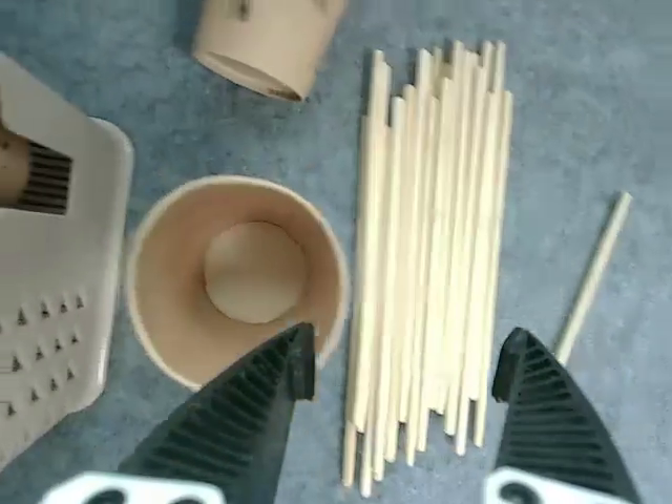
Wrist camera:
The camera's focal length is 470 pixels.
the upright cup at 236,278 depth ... 0.247 metres
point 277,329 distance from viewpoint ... 0.242 metres
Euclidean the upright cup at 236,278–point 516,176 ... 0.161 metres
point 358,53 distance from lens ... 0.256 metres
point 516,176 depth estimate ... 0.262 metres
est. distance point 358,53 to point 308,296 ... 0.133 metres
